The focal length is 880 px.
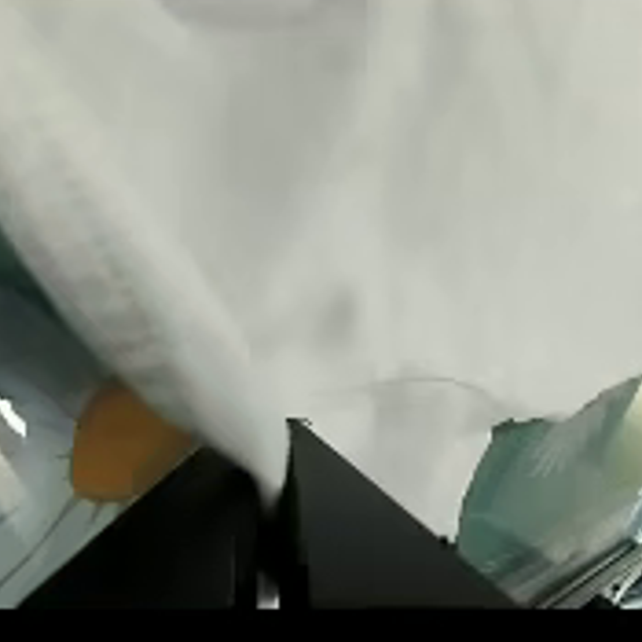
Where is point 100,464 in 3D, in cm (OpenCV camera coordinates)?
(-4.5, 3.0, 18.0)

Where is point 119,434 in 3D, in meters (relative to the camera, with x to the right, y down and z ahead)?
(-0.041, 0.023, 0.180)

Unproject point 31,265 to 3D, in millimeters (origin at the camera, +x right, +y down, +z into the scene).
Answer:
(-47, -9, 142)

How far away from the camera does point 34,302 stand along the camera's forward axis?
0.146 metres

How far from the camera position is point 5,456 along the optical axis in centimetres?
15.9

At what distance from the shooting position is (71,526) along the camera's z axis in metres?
0.183

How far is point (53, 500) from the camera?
0.175 metres

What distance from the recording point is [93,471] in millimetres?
179

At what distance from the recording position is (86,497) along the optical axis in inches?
7.13

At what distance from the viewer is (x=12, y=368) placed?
0.150 meters

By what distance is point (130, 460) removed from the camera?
187 millimetres

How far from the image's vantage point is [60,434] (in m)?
0.167
